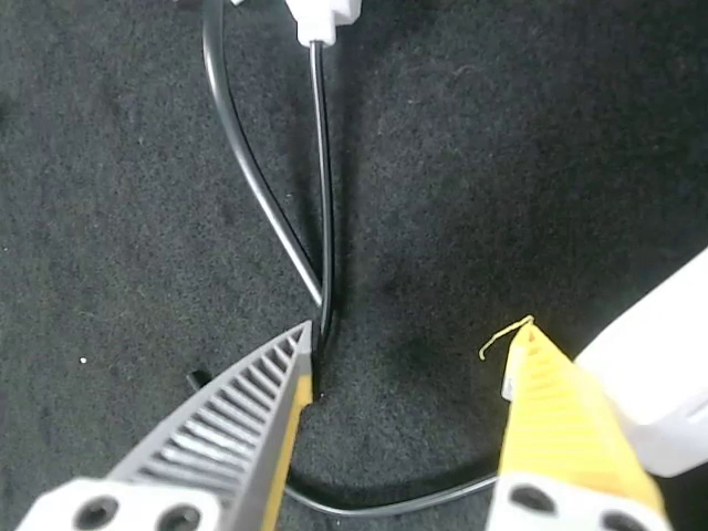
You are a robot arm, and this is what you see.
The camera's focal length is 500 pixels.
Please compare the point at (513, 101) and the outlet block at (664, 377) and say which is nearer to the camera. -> outlet block at (664, 377)
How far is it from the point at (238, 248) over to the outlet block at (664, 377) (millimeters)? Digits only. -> 120
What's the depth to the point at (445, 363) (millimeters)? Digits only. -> 135
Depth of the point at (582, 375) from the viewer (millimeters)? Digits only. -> 105
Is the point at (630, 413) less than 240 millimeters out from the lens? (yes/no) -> Yes
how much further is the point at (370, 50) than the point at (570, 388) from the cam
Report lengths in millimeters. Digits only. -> 42
